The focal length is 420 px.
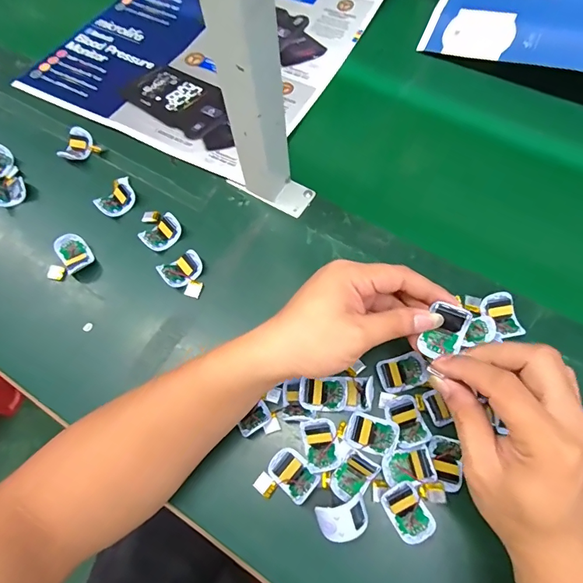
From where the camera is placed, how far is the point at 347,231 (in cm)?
45.3

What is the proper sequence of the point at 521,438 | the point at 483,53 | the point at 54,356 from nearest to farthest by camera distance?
the point at 521,438 → the point at 54,356 → the point at 483,53

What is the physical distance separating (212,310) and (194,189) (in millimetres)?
153

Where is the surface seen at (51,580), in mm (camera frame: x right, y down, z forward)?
(-173, 208, 306)

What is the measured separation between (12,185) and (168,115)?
8.00 inches

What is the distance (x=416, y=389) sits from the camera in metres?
0.38

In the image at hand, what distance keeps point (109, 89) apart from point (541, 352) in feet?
1.91

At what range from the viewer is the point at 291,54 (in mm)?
583

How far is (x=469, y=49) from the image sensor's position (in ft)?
1.80

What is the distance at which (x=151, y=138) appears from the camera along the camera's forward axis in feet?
1.70

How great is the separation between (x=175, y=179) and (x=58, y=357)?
0.23 meters

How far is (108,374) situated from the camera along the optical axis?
0.42 meters

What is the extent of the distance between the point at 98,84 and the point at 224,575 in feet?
2.08

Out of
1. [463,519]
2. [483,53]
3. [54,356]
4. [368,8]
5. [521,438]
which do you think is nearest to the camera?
[521,438]

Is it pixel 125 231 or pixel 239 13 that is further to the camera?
pixel 125 231

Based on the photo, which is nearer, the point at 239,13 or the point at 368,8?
the point at 239,13

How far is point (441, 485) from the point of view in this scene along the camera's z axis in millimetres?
343

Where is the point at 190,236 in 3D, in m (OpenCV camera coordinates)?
(-0.112, -0.060, 0.468)

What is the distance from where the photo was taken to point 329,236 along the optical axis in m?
0.45

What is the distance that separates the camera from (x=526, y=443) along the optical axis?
245mm

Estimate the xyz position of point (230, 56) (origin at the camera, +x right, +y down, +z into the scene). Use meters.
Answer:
(-0.045, -0.172, 0.311)

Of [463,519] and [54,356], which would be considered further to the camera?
[54,356]

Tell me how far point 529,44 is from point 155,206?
49.5 centimetres
